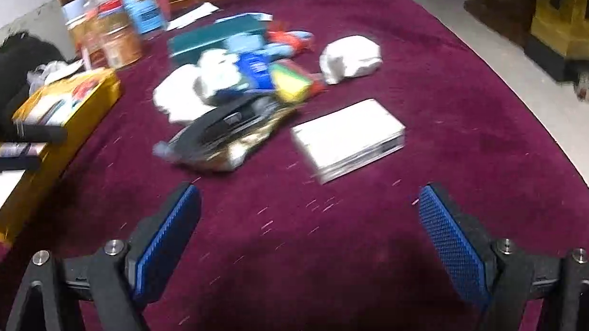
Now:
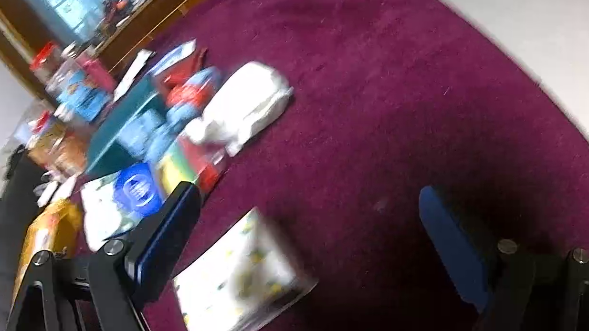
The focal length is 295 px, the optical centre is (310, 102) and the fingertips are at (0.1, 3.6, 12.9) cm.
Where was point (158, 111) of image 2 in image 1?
[264, 40]
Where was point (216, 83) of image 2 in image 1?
[312, 42]
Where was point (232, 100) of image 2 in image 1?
[350, 49]
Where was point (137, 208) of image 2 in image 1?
[255, 77]
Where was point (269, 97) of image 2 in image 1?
[372, 57]
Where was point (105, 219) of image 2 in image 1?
[222, 76]
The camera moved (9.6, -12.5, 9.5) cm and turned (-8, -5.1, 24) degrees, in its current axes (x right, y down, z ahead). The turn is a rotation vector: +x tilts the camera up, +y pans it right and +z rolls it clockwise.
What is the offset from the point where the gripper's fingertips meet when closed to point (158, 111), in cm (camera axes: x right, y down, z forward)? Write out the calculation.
In image 1: (264, 40)
Lens distortion: too large to triangulate
Depth ≈ 30.4 cm
Right of the camera ≈ -17.3 cm
Down from the camera ≈ 1.1 cm
From the fingertips = (right, down, depth) - fingertips = (-17.3, 1.1, 30.4) - (0.1, 3.6, 12.9) = (-17.4, -2.5, 17.5) cm
If I closed now, would that point be between the fingertips? no
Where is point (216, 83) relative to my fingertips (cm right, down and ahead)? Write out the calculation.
In image 1: (312, 42)
Lens distortion: small
Without the rotation = (312, 42) rotated by (8, 5.1, -24) degrees = (304, -2)
Shift in x = 304 - 216 = 88 px
Pixels from centre = 304 - 310 = -6 px
Depth = (focal length × move right - pixels from centre × move ahead) / shift = (295 × 9.6 - (-6) × 9.5) / 88 = (2832 - (-57)) / 88 = 2889 / 88 = 32.8 cm
Right of the camera ≈ -10.8 cm
Down from the camera ≈ -2.2 cm
From the fingertips = (right, down, depth) - fingertips = (-10.8, -2.2, 32.8) - (0.1, 3.6, 12.9) = (-10.9, -5.8, 19.9) cm
If I closed now, would that point be between the fingertips? no
